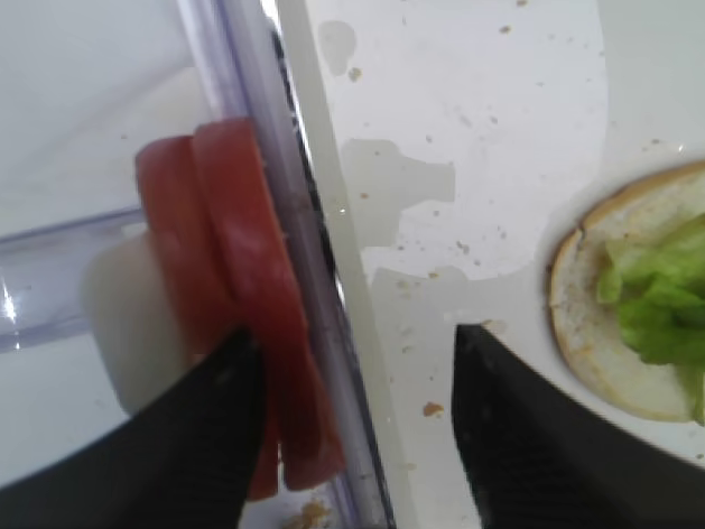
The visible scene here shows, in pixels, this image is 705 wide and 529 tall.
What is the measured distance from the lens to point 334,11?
0.147m

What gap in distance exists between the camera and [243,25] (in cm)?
14.8

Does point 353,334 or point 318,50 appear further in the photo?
point 353,334

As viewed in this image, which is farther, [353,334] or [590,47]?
[353,334]

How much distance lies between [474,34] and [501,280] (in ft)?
0.251

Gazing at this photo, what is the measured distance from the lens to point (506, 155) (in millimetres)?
165

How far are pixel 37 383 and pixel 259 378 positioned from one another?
0.343 ft

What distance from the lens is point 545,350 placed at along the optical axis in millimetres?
190

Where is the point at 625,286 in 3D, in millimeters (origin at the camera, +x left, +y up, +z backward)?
(-80, -6, -161)

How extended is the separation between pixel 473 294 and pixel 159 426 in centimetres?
12.2

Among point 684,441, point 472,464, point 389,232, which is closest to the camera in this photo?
point 472,464

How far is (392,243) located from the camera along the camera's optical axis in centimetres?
17.2

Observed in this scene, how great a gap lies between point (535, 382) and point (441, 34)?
103mm

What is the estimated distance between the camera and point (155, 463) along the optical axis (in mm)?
69

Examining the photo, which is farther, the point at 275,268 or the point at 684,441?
the point at 684,441

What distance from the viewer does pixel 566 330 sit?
0.587 ft

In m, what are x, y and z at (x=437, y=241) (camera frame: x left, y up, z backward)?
(-0.027, 0.007, -0.173)

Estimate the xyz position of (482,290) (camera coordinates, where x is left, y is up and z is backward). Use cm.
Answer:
(-4.3, -0.9, -18.0)

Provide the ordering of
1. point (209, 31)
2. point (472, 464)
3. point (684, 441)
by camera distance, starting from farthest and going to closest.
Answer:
point (684, 441), point (209, 31), point (472, 464)

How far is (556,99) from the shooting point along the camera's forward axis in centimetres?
16.0

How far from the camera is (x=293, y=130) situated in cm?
15.8

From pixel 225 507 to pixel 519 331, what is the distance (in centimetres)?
12.2

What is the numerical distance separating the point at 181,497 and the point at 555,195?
14.1cm
